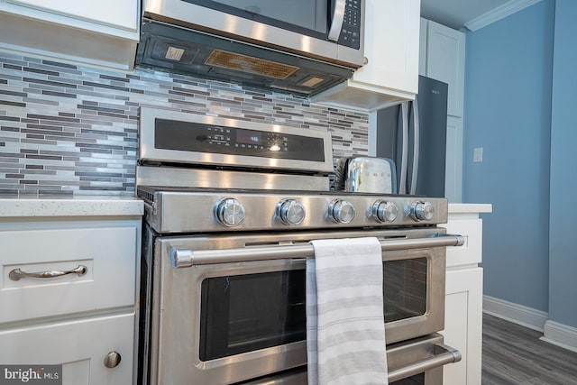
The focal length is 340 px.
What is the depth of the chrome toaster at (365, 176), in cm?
146.6
